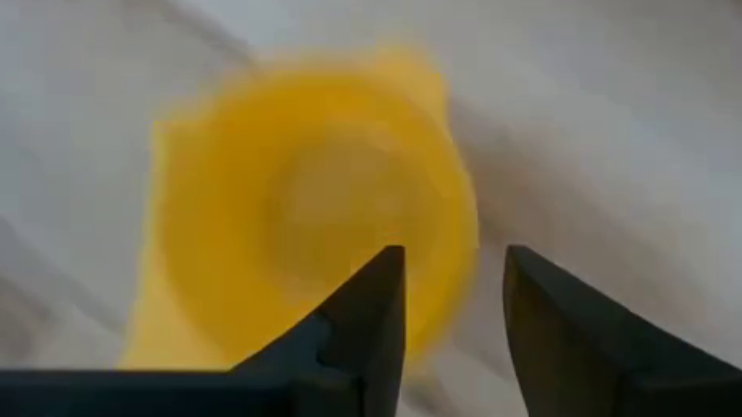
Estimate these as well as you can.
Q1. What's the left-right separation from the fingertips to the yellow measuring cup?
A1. Left 0.034 m

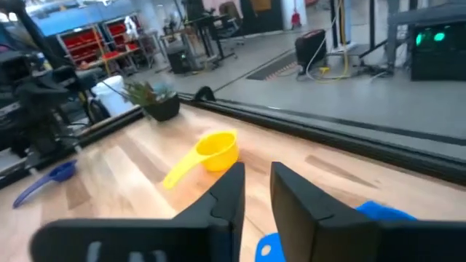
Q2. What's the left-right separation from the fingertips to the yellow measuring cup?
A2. Left 0.033 m

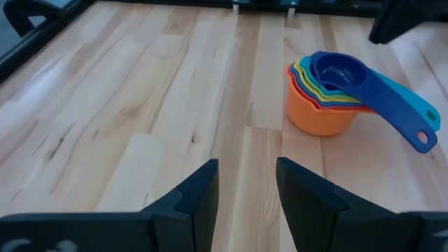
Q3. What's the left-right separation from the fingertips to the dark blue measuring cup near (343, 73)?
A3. Right 0.119 m

